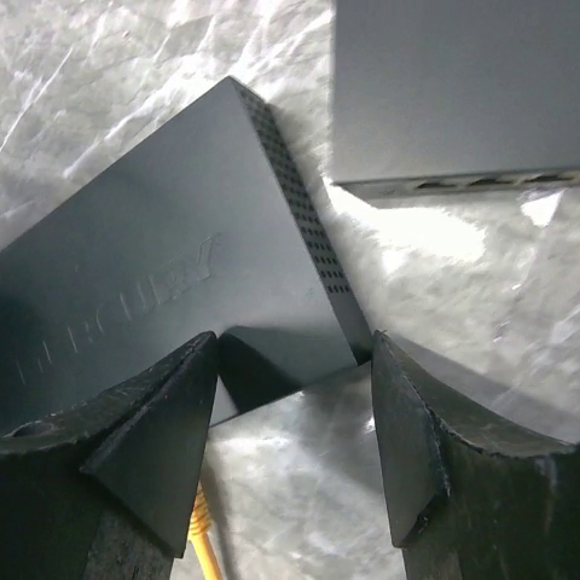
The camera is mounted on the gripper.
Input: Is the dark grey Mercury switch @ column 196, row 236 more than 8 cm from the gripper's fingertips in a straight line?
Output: No.
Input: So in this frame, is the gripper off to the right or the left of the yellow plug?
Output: Right.
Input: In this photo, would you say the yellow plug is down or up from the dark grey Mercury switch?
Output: Down.
